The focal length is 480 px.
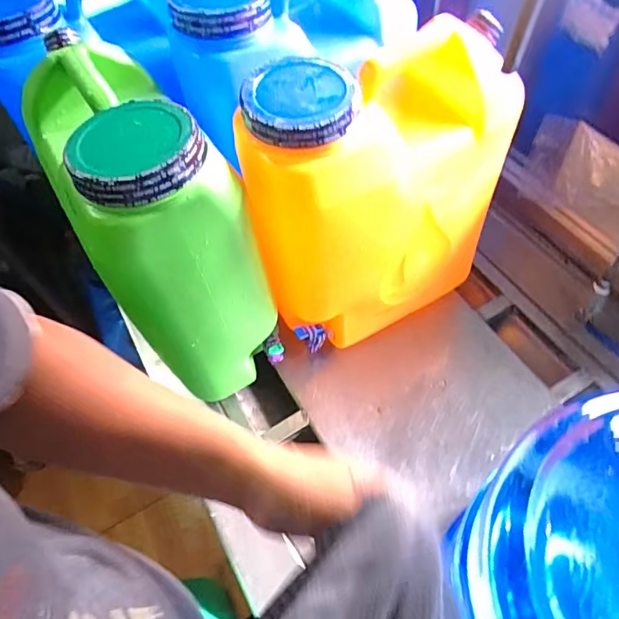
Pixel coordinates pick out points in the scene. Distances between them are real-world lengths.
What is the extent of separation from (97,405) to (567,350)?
29.16 inches

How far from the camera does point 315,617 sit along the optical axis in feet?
0.80

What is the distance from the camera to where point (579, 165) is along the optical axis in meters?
0.79

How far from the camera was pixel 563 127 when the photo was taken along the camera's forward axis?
0.80 m

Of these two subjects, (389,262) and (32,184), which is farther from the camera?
(32,184)

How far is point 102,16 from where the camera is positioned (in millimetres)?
791

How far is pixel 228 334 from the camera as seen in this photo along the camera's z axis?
23.87 inches

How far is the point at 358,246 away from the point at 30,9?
1.701ft

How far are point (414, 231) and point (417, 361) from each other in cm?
27.8

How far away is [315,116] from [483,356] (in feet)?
1.62

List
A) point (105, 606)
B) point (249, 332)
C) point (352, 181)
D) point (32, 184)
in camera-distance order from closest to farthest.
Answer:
point (105, 606)
point (352, 181)
point (249, 332)
point (32, 184)

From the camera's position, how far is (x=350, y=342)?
0.78 meters

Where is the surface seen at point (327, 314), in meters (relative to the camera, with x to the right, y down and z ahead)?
(0.027, 0.008, 0.697)

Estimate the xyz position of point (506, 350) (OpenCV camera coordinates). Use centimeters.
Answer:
(32.2, 6.8, 77.4)

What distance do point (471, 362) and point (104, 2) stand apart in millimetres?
816

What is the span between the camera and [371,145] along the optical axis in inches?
20.05

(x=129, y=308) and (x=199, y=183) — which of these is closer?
(x=199, y=183)

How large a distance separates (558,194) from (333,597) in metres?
0.80

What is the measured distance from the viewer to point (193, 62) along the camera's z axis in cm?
61.9

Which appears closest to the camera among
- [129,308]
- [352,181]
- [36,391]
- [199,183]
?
[36,391]

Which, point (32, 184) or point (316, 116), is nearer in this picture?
point (316, 116)

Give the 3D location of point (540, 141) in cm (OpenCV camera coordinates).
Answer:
(40.2, -29.0, 83.0)

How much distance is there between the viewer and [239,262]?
0.54 meters
